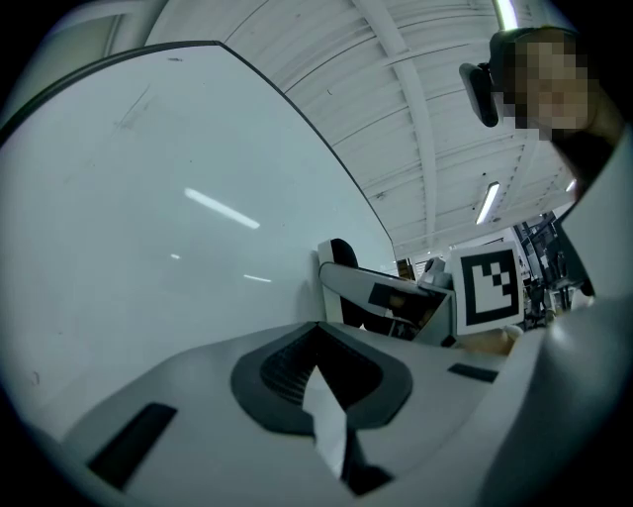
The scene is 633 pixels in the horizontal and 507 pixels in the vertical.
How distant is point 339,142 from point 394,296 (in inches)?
63.53

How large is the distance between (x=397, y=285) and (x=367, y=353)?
74mm

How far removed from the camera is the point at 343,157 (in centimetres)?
143.5

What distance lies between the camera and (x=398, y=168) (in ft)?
4.938

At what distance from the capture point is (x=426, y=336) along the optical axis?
0.092 meters

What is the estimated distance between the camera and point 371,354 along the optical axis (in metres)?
0.062

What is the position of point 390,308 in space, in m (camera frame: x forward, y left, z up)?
(0.121, -0.065, -0.050)

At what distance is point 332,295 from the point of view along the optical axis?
0.553ft

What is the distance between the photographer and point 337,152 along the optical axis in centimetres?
136.8

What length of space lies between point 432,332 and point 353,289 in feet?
0.254

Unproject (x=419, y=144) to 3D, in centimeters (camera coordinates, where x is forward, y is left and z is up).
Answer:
(118.1, -107.9, 113.9)

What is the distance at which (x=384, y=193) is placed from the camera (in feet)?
6.169

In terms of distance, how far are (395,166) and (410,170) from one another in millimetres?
227

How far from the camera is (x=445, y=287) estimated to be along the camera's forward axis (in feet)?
0.323

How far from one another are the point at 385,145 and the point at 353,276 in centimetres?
172.0

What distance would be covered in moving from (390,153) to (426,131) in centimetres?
45.6

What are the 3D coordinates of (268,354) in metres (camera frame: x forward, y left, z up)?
(0.061, 0.023, -0.048)

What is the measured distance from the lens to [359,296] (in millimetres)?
134
